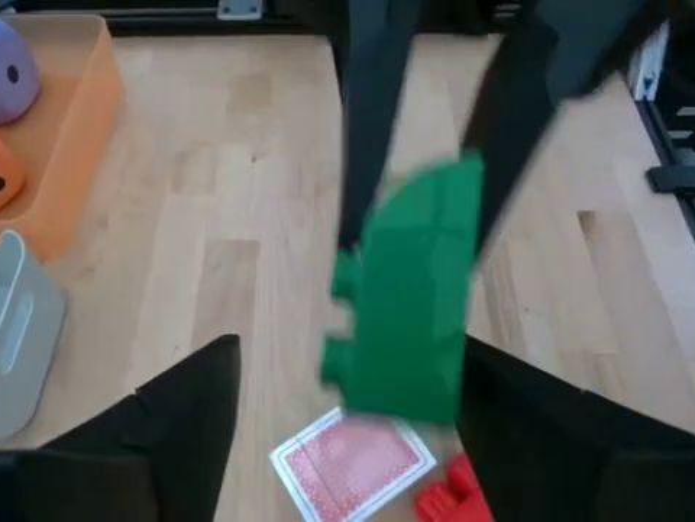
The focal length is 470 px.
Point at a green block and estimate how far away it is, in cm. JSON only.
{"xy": [393, 369], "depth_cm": 8.1}
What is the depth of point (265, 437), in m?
0.332
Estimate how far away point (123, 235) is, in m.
0.419
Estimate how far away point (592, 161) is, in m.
0.440
